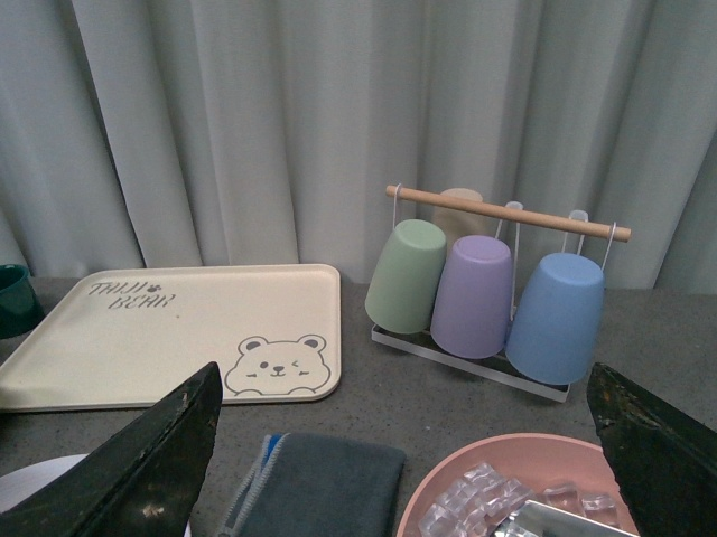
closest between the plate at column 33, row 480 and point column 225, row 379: plate at column 33, row 480
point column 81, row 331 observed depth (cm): 56.2
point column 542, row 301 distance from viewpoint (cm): 38.5
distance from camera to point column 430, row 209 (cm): 55.7
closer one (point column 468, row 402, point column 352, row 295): point column 468, row 402
